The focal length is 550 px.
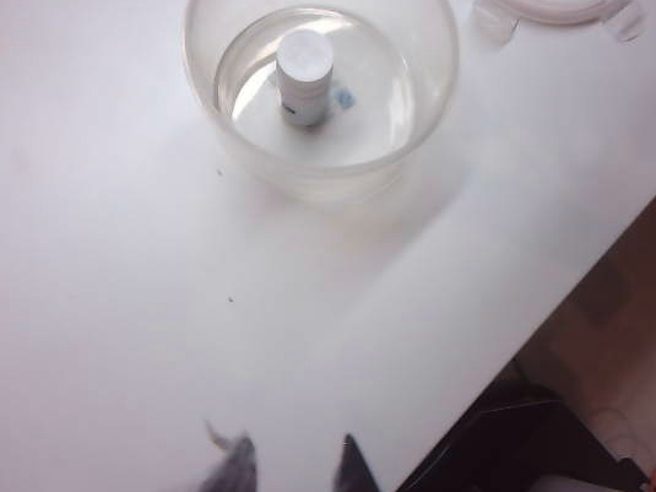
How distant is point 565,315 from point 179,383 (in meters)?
0.979

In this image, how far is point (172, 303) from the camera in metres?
0.346

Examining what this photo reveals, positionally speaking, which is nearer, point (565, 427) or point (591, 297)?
point (565, 427)

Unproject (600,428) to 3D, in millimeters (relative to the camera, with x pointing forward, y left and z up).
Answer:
(1089, -537, -361)

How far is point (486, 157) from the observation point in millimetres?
384

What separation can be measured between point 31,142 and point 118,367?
149mm

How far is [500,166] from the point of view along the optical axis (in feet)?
1.261

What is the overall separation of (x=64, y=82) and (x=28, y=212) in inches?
3.41

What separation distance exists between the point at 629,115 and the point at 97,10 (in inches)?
14.97

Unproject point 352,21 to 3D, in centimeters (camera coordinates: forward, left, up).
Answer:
(39.1, -1.7, 15.9)

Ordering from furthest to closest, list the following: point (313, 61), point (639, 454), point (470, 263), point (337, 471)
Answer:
point (639, 454), point (470, 263), point (337, 471), point (313, 61)

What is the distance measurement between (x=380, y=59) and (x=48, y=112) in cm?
22.0

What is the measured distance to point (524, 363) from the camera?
110.0 cm

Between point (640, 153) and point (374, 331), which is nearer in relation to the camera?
point (374, 331)

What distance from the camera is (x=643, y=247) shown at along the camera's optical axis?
3.844 ft

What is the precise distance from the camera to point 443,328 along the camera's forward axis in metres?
0.360

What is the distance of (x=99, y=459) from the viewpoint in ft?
1.074

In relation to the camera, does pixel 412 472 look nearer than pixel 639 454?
Yes

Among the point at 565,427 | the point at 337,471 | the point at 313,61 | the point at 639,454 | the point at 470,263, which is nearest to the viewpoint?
the point at 313,61

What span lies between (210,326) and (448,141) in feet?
0.661

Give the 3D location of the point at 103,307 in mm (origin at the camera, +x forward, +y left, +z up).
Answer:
(342, 134, -37)

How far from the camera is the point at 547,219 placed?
0.381 metres

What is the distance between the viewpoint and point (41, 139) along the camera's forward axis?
35.5 cm
